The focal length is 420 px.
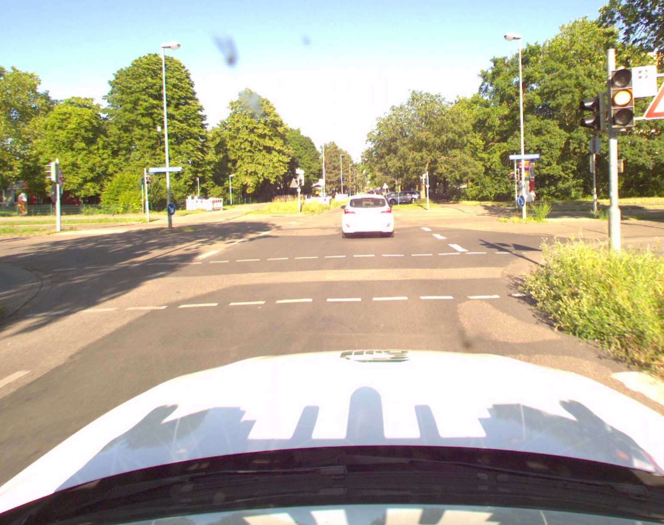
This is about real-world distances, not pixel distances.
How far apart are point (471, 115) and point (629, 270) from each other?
41.4m

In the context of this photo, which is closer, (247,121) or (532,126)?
(532,126)

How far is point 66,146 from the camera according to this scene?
43445 millimetres

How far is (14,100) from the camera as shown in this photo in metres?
53.4

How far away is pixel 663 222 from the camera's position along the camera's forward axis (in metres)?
16.9

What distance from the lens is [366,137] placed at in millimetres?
43184

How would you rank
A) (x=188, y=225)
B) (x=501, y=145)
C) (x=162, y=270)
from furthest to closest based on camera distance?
(x=501, y=145) > (x=188, y=225) > (x=162, y=270)

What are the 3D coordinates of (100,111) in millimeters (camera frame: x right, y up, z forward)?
(-24531, 15938, 44624)

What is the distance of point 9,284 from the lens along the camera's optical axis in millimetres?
9018

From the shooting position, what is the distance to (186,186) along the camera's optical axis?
4289 centimetres

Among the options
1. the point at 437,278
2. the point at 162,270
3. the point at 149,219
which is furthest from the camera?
the point at 149,219

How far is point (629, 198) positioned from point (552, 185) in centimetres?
702

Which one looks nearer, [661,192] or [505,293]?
[505,293]

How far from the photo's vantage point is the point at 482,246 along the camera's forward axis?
11.1 metres

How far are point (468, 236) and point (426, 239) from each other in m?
1.58

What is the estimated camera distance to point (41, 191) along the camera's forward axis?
140 feet

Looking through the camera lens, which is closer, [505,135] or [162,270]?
[162,270]

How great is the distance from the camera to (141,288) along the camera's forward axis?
789 cm

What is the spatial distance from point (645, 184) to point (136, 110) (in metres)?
59.7

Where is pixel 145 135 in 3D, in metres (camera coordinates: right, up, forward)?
(-19.97, 13.56, 45.10)

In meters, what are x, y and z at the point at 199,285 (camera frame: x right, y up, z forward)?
(-2.32, -0.36, 7.83)

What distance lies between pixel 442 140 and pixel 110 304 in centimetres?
3536

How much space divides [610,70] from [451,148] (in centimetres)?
4371
